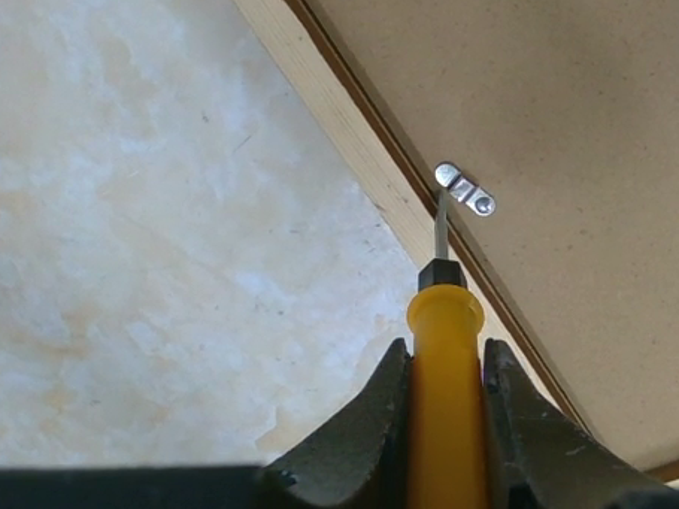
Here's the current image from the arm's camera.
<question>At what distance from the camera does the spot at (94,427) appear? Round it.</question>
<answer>0.34 metres</answer>
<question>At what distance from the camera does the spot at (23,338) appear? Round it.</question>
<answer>0.33 metres</answer>
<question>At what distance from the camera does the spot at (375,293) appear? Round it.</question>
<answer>0.25 metres</answer>
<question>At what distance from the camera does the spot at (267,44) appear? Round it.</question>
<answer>0.20 metres</answer>
